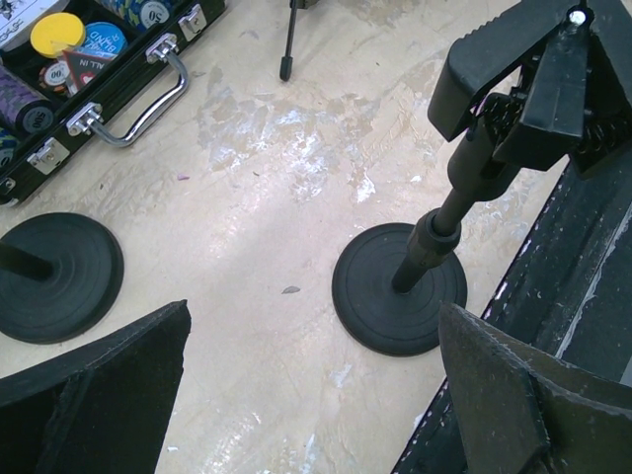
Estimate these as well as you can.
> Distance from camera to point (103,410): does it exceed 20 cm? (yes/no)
No
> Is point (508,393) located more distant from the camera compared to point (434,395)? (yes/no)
No
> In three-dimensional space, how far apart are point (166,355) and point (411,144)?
32.2 cm
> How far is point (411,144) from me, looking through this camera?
39.4 cm
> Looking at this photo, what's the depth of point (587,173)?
10.5 cm
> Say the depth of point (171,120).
41.0 cm
